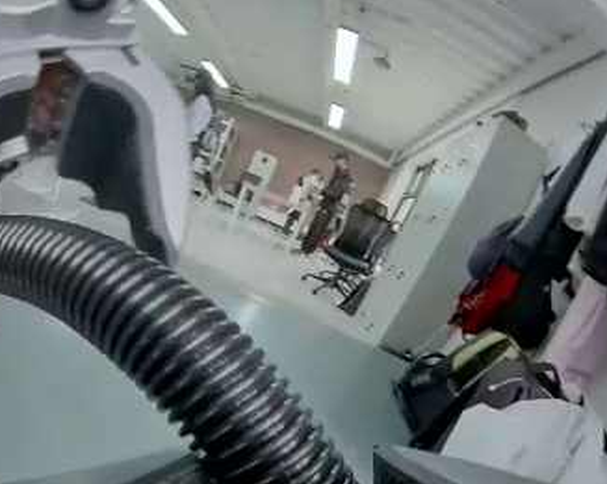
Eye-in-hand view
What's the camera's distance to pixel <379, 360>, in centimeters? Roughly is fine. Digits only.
120
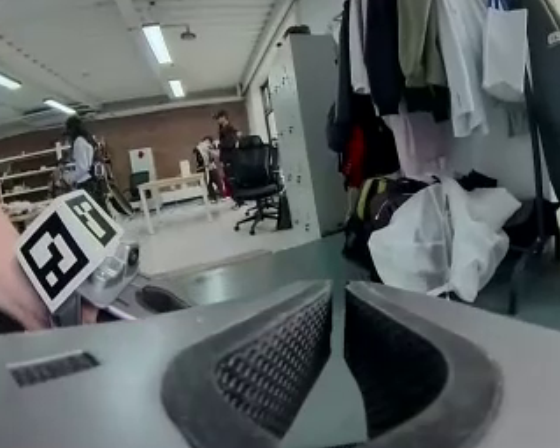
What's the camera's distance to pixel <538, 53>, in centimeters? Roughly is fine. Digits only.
44
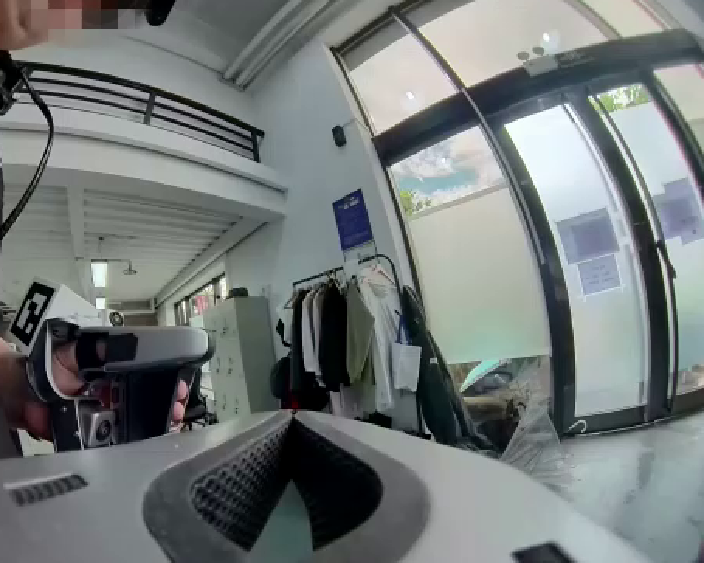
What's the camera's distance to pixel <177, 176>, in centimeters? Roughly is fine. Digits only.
143
